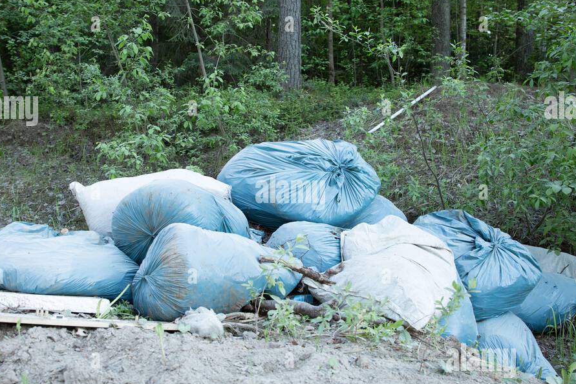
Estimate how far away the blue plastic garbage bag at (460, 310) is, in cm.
295.3
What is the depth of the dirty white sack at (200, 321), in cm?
255.7
